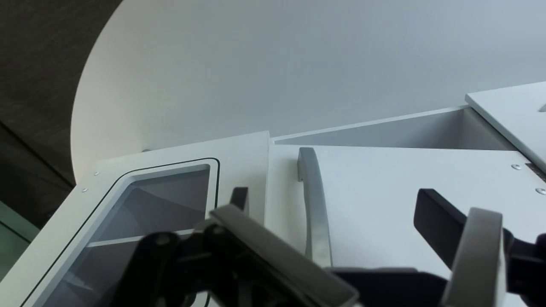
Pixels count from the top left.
Depth estimate for the spot at pixel x=405, y=270, please.
~9.5cm
From where this photo was taken, how far away is the spot at pixel x=475, y=294?
~7.4cm
I need to know which of the spot at pixel x=431, y=190 and the spot at pixel x=457, y=90 is farther from the camera.
The spot at pixel x=457, y=90
what depth is the spot at pixel x=122, y=83 at
~44.9cm
Which has the larger depth value, the spot at pixel x=329, y=18 or the spot at pixel x=19, y=211?
The spot at pixel x=19, y=211
Measure how far the spot at pixel x=405, y=270 and the spot at pixel x=475, y=294 are from each other.
~2.3cm
Work out how far the spot at pixel x=329, y=18 is from the spot at pixel x=457, y=90.
~21.1cm
